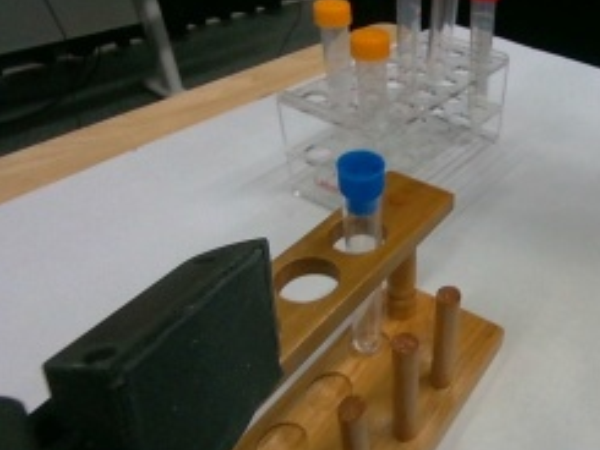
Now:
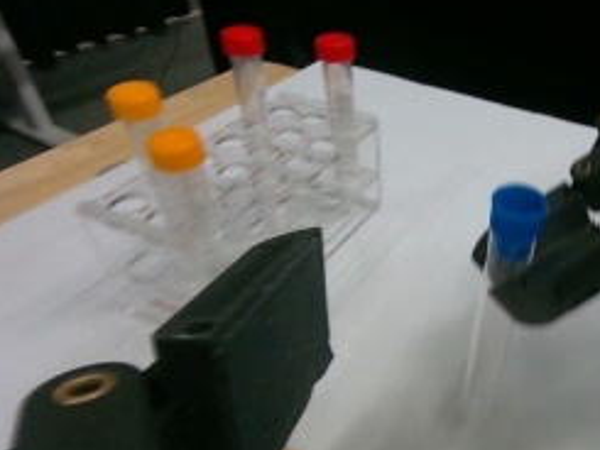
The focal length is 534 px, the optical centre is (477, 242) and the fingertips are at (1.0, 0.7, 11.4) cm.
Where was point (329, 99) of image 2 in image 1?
[472, 32]
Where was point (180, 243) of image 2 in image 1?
[356, 126]
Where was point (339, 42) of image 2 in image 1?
out of view
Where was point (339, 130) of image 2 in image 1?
[476, 62]
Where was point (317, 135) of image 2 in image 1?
[457, 65]
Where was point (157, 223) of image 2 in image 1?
[343, 110]
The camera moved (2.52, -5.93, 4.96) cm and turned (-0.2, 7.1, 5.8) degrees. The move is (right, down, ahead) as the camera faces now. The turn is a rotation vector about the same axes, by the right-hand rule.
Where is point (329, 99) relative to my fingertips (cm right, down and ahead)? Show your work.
Match in image 1: (472, 32)
Lens distortion: small
Corrected for the turn = (472, 32) rotated by (0.2, -7.1, -5.8) degrees = (384, 32)
Disparity in y = 32 - 99 = -67 px
Pixels from centre = 32 - 242 = -210 px
Depth = (focal length · move down - pixels from centre · move ahead) / disparity = (534 · (-5.93) - (-210) · 4.96) / (-67) = (-3166.62 - (-1041.6)) / (-67) = -2125.02 / (-67) = 31.7 cm
Right of the camera = (x - centre x) · depth / focal length = (329 - 477) · 31.7 / 534 = -8.8 cm
Down from the camera = (y - centre y) · depth / focal length = (99 - 242) · 31.7 / 534 = -8.5 cm
Offset = (right, down, depth) - fingertips = (-8.8, -8.5, 31.7) - (1.0, 0.7, 11.4) = (-9.8, -9.2, 20.3) cm
Would the fingertips close on that exact spot? no
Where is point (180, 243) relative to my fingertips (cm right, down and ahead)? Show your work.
Match in image 1: (356, 126)
Lens distortion: small
Corrected for the turn = (356, 126) rotated by (0.2, -7.1, -5.8) degrees = (272, 136)
Disparity in y = 136 - 243 = -107 px
Pixels from centre = 136 - 242 = -106 px
Depth = (focal length · move down - pixels from centre · move ahead) / disparity = (534 · (-5.93) - (-106) · 4.96) / (-107) = (-3166.62 - (-525.76)) / (-107) = -2640.86 / (-107) = 24.7 cm
Right of the camera ≈ -13.9 cm
Down from the camera ≈ 0.0 cm
Offset = (right, down, depth) - fingertips = (-13.9, 0.0, 24.7) - (1.0, 0.7, 11.4) = (-14.9, -0.7, 13.3) cm
Would the fingertips close on that exact spot? no
